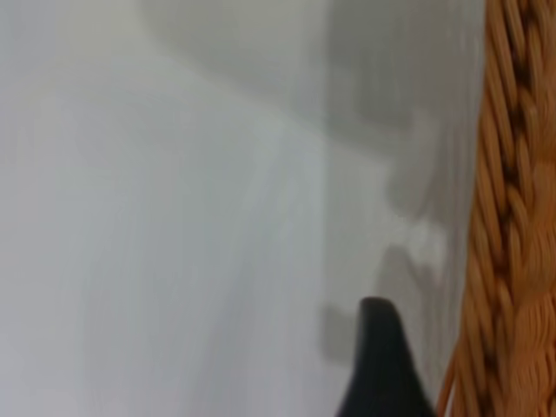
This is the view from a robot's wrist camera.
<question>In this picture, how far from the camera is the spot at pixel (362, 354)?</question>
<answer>I'd say 4.0 inches.</answer>
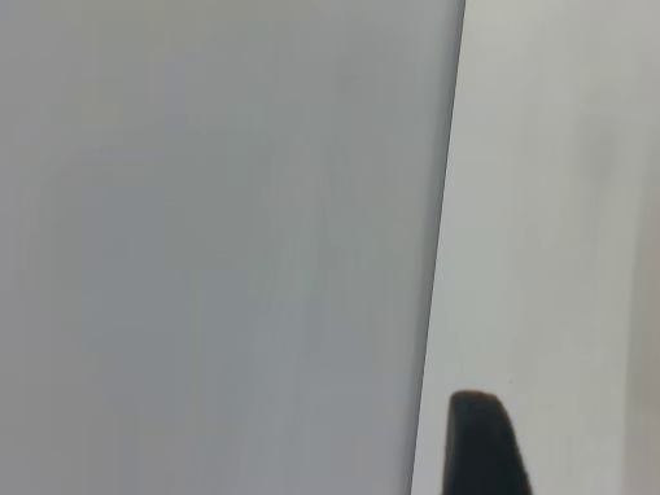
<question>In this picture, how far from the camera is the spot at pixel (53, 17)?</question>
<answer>I'd say 21.0 inches.</answer>
